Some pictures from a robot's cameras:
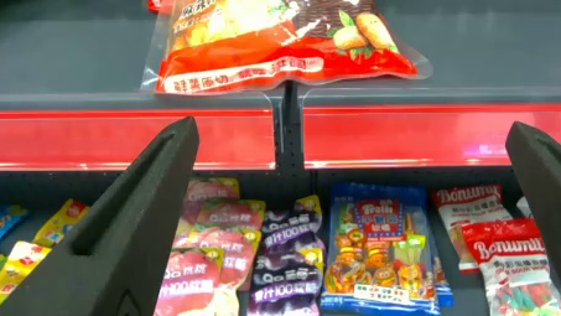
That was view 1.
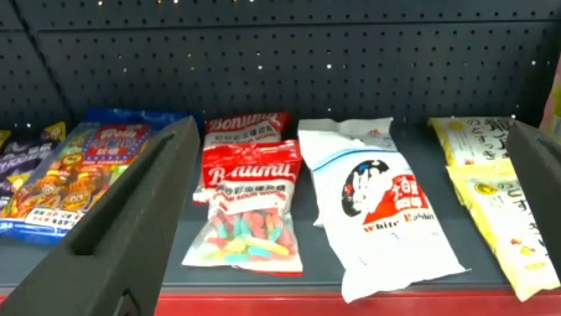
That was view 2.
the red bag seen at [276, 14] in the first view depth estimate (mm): 272
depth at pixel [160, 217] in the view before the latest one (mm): 101
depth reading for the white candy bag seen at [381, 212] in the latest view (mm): 453
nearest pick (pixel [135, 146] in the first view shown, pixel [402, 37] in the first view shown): pixel [135, 146] in the first view shown
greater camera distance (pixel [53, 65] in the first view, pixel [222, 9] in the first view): pixel [53, 65] in the first view
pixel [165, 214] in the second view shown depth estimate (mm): 106
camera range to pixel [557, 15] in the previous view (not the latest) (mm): 353
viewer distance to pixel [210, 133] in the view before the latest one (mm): 277
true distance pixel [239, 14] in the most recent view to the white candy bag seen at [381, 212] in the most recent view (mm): 318
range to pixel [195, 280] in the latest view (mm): 456
